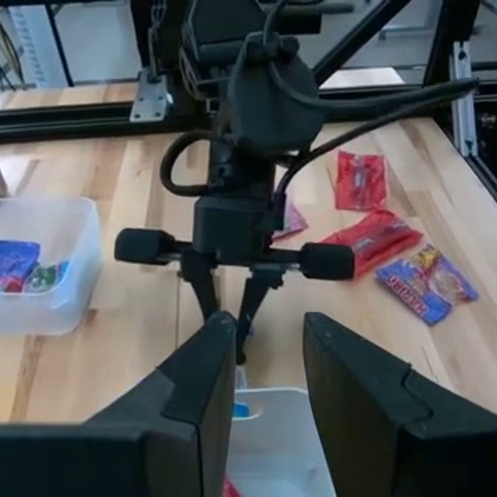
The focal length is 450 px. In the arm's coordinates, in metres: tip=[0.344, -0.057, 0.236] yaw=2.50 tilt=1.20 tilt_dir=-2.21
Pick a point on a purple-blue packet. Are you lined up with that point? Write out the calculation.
Purple-blue packet: at (423, 278)
Spot straight below the gripper: below the picture
Gap right in the picture ≈ 0.170 m
Gap up in the picture ≈ 0.237 m
Picture right, in the arm's axes = (cos(yaw), sin(yaw)) = (cos(2.50), sin(2.50)) = (-0.801, 0.598)
Picture up, in the arm's axes = (-sin(yaw), cos(yaw)) = (-0.598, -0.801)
Move = gap right × picture right + gap up × picture up = 0.170 × (-0.801, 0.598) + 0.237 × (-0.598, -0.801) = (-0.278, -0.088) m
New position = tip + move = (0.344, -0.057) + (-0.278, -0.088) = (0.066, -0.145) m
Length of the move = √((-0.278)² + (-0.088)²) = 0.292 m
Lined up (within 0.02 m)? 0.292 ≥ 0.02, so no
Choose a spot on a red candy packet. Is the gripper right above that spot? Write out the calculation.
Red candy packet: at (300, 225)
Spot straight below the gripper: below the picture
Gap right in the picture ≈ 0.063 m
Gap up in the picture ≈ 0.324 m
Picture right, in the arm's axes = (cos(yaw), sin(yaw)) = (cos(2.50), sin(2.50)) = (-0.801, 0.598)
Picture up, in the arm's axes = (-sin(yaw), cos(yaw)) = (-0.598, -0.801)
Move = gap right × picture right + gap up × picture up = 0.063 × (-0.801, 0.598) + 0.324 × (-0.598, -0.801) = (-0.244, -0.222) m
New position = tip + move = (0.344, -0.057) + (-0.244, -0.222) = (0.100, -0.279) m
Length of the move = √((-0.244)² + (-0.222)²) = 0.330 m
Lined up (within 0.02 m)? 0.330 ≥ 0.02, so no
